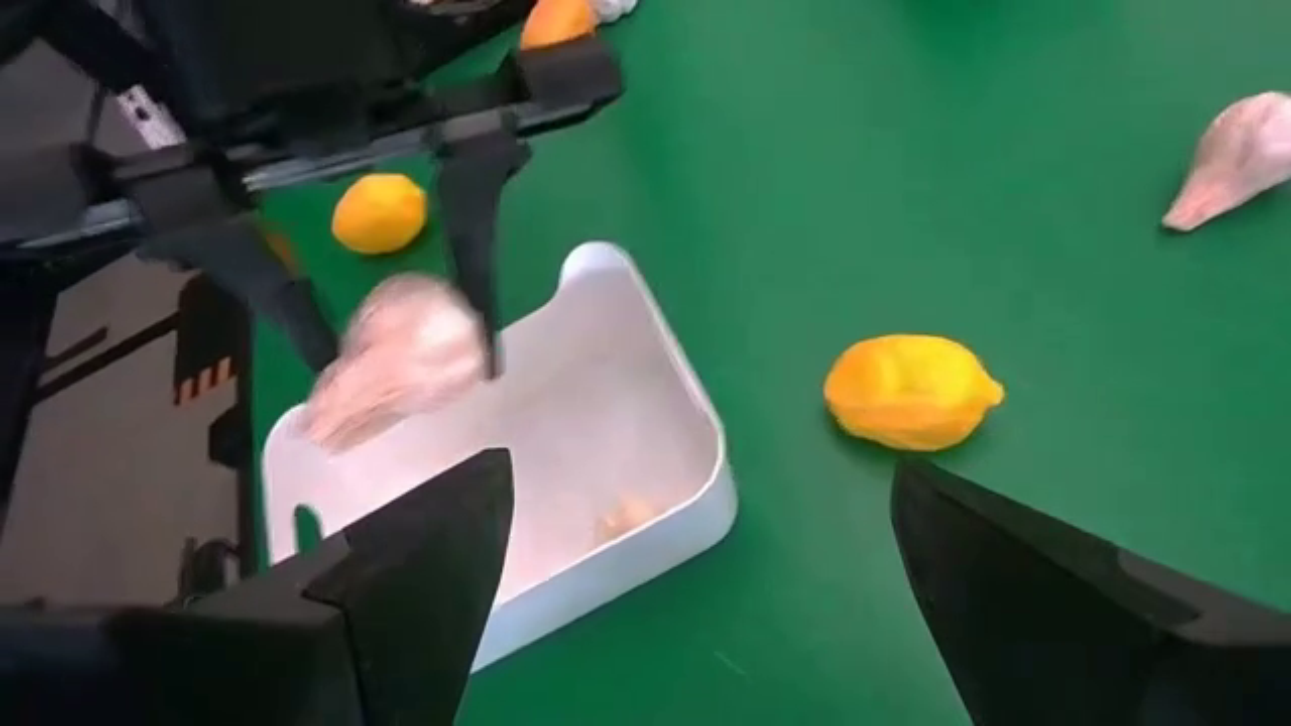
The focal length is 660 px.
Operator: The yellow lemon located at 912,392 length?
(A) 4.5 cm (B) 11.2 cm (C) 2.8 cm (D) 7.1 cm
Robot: (D) 7.1 cm
